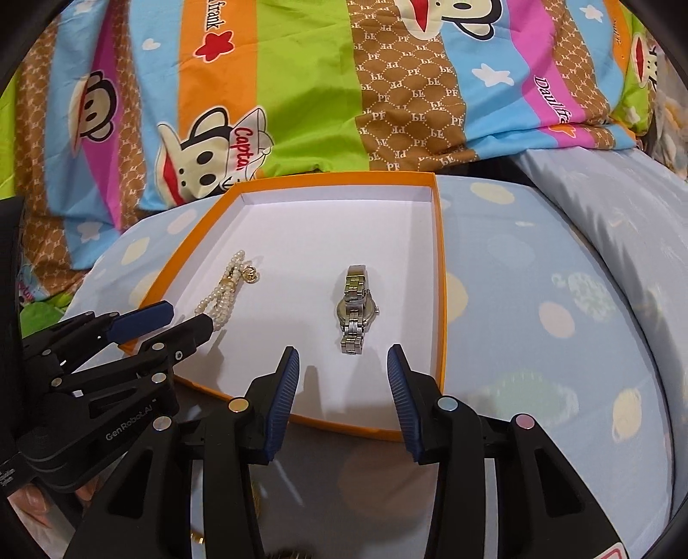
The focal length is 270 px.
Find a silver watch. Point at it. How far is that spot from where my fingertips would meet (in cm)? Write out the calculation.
Where the fingertips would meet: at (347, 362), depth ≈ 12.9 cm
Silver watch: at (357, 309), depth ≈ 15.8 cm
Ahead = object depth − fingertip depth = 15.8 − 12.9 = 2.9 cm
Right of the fingertips ≈ 0.6 cm
Down from the fingertips ≈ -2.5 cm
Distance = √(ahead² + right² + down²) = √(2.9² + 0.6² + (-2.5)²) = 3.9 cm
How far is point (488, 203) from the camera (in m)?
0.236
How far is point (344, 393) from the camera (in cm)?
13.3
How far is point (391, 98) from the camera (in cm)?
29.9
